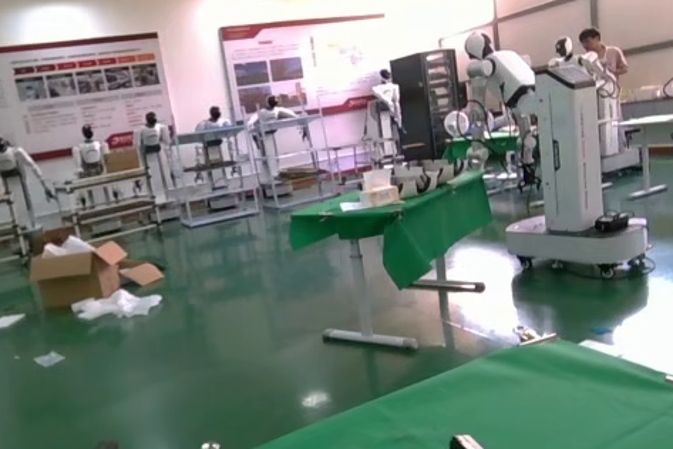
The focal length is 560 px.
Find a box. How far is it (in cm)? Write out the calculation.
Position in the image: (69, 278)
Opposite edges: (36, 284), (117, 269)
Span in the image = sqrt((117 - 36)^2 + (284 - 269)^2) = 82 px
Real span: about 62.8 cm
Depth = focal length * real span / span in the image = 560 * 62.8 / 82 = 428.9 cm
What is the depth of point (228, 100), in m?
8.63
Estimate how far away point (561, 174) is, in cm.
332.3
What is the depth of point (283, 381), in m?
2.66
